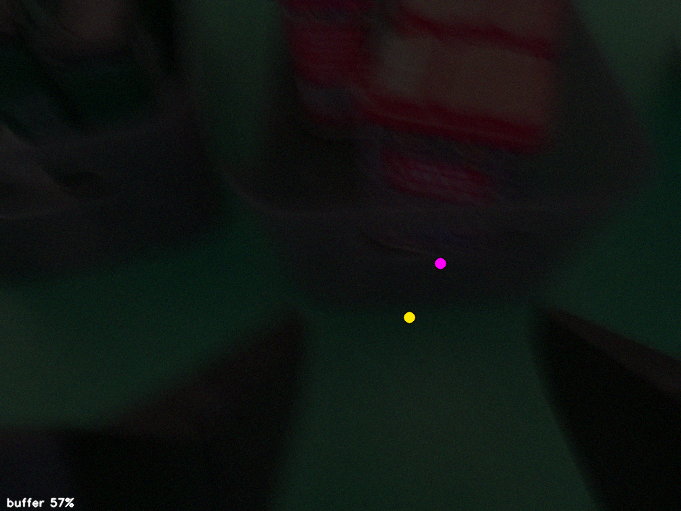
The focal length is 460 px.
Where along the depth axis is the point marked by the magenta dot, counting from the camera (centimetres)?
About 18.3 centimeters.
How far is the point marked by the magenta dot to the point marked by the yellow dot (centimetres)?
About 4.7 centimeters.
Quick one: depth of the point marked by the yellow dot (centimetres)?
About 22.1 centimeters.
